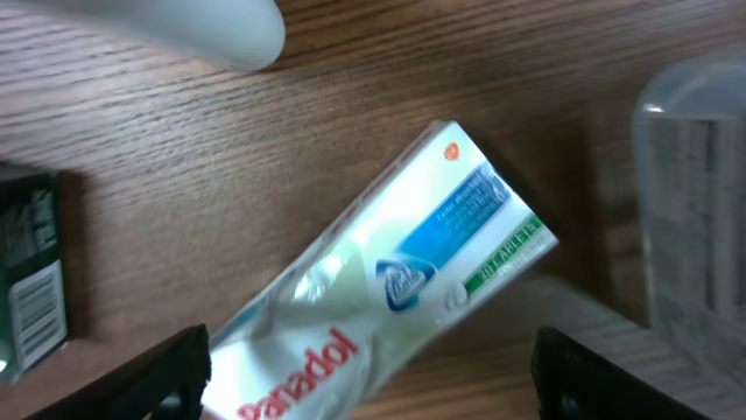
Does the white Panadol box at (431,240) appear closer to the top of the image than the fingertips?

yes

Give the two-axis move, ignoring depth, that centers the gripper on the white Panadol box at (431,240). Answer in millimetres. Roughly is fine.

17 millimeters to the right, 16 millimeters up

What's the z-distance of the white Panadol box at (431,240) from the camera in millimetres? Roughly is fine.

110 millimeters

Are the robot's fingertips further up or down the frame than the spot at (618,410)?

up

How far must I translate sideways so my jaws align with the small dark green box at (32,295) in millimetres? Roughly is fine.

108 millimeters to the left

